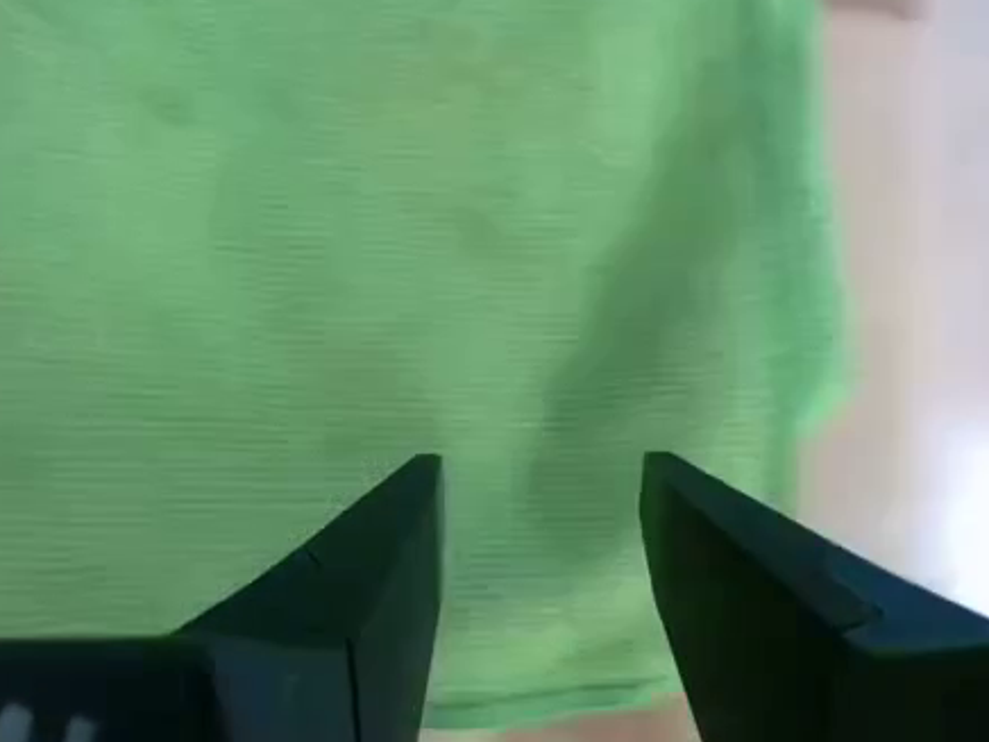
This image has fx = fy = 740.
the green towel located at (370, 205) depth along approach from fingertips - 1.3 in
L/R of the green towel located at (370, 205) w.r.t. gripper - Left
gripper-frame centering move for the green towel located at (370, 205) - 1.1 in left, 1.4 in up
